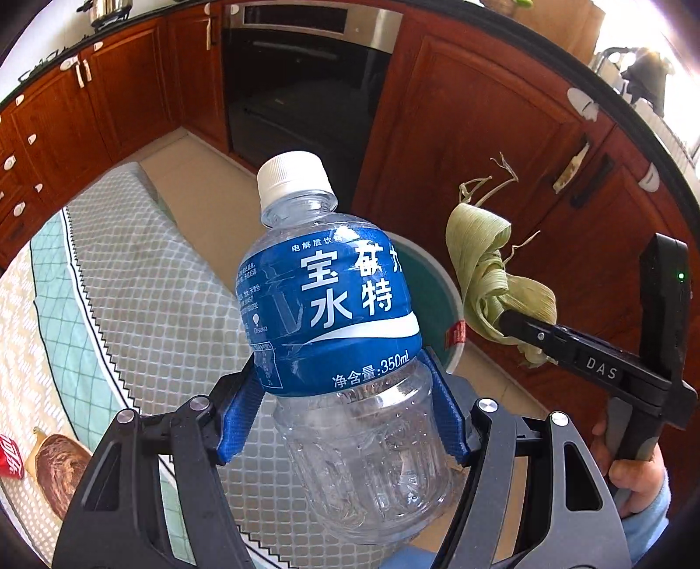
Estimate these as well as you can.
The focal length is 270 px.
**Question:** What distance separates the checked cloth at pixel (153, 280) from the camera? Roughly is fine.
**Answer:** 0.22 meters

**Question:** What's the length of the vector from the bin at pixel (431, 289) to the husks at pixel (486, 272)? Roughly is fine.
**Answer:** 0.20 meters

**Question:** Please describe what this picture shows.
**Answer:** In a kitchen with reddish-brown wooden cabinets, black gripper jaws with blue pads hold a clear plastic bottle with a blue label, while a handheld black tool grips a pale, dried husk near a round bin, beside a surface covered with patterned cloth.

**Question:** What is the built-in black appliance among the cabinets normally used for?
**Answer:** It appears to be an oven, which is normally used for baking or roasting food.

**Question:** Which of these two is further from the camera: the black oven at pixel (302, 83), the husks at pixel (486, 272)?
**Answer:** the black oven

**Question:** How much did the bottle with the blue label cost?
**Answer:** The price of the bottle cannot be determined from this photo.

